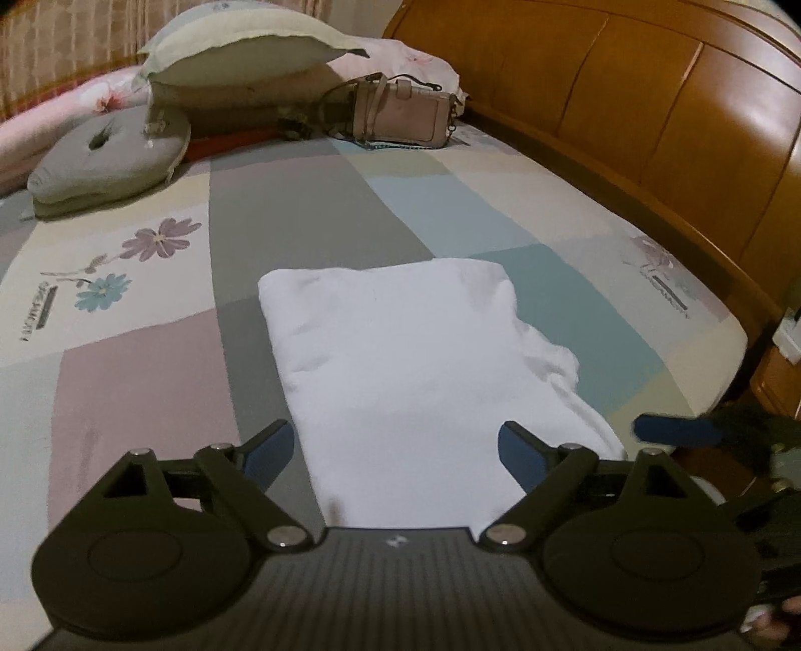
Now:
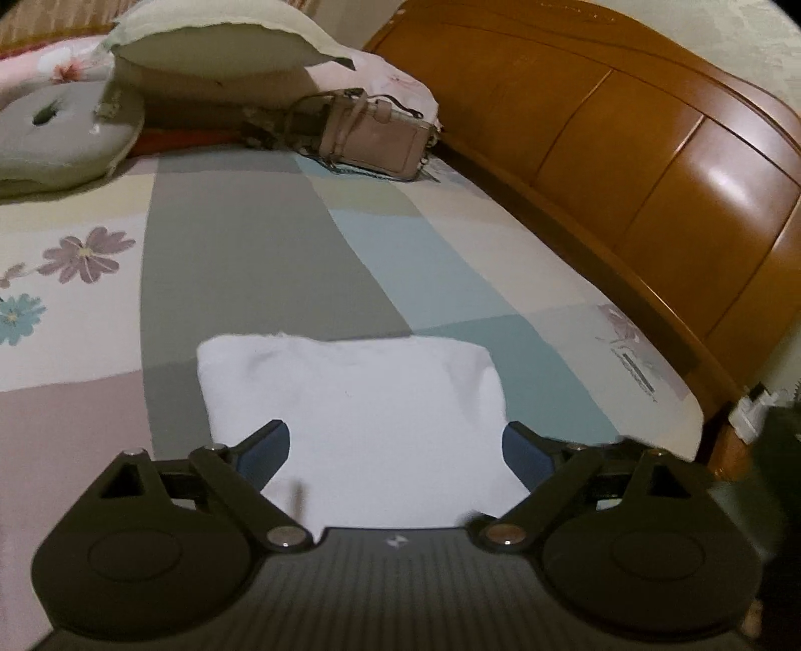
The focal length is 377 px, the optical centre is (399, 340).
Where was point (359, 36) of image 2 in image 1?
[377, 25]
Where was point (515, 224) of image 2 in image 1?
[545, 173]
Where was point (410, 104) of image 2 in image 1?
[429, 79]
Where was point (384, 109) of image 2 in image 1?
[404, 87]
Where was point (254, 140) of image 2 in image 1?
[292, 133]
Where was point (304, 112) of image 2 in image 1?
[334, 101]
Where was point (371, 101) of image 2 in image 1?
[391, 82]
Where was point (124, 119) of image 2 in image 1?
[173, 133]
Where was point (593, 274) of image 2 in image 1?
[624, 209]
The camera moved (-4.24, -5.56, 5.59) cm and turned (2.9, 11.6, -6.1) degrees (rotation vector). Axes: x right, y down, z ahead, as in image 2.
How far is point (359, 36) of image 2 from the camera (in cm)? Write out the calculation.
In image 1: (377, 25)
Lens distortion: too large to triangulate
Estimated depth ≈ 175.3 cm
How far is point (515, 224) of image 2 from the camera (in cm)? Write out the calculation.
In image 1: (545, 173)
Lens distortion: too large to triangulate
Estimated depth ≈ 73.5 cm
